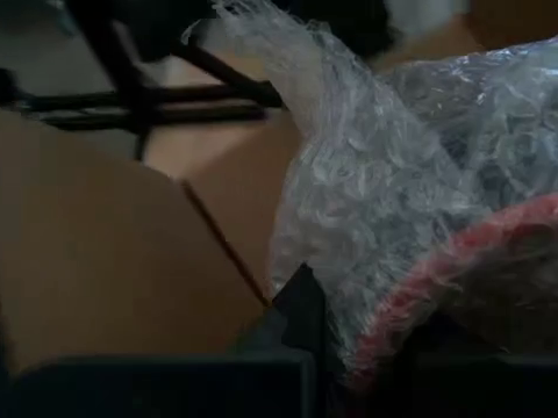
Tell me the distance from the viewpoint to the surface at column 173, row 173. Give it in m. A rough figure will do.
I'd say 0.61 meters.

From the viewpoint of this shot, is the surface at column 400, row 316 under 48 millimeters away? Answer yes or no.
no

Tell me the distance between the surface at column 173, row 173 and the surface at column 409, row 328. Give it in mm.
Best guess: 584 millimeters.

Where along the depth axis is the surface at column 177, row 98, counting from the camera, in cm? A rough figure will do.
That's 67 centimeters.

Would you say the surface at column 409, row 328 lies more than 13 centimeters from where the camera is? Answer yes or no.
no

